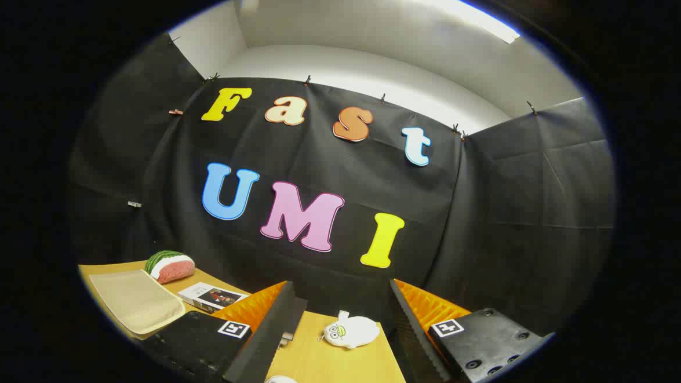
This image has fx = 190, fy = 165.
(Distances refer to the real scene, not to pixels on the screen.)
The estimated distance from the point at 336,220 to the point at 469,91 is 176.3 cm.
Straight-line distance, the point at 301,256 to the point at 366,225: 35.4 cm.
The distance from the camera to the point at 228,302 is 45.5 cm.
